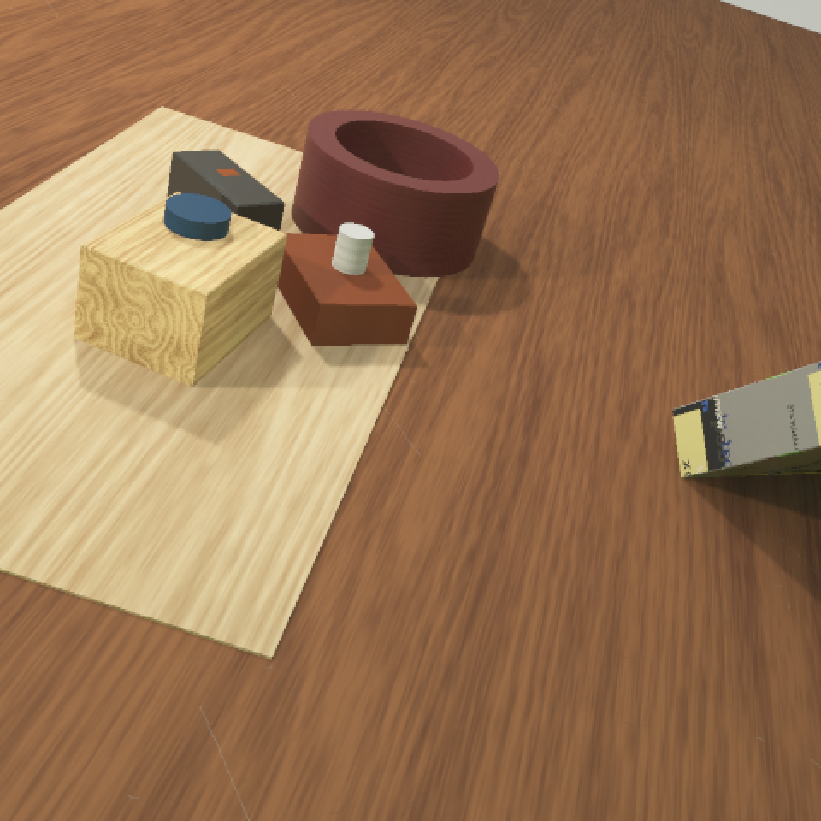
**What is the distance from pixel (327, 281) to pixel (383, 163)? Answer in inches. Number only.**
6.1

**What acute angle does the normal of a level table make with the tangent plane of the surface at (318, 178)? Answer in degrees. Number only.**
0

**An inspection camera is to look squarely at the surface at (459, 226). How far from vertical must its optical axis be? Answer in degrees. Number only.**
90

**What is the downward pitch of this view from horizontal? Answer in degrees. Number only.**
33

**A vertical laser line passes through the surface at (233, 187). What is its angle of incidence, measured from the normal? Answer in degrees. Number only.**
1

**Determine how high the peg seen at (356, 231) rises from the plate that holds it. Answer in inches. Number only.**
0.7

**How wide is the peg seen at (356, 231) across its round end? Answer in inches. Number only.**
0.6

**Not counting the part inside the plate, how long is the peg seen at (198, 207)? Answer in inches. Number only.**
0.3

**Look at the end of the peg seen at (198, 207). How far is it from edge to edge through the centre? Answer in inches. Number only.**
1.0

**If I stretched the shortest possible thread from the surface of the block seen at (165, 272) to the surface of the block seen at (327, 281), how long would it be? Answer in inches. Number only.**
0.4

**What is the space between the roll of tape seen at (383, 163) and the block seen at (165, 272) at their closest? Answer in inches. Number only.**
3.2

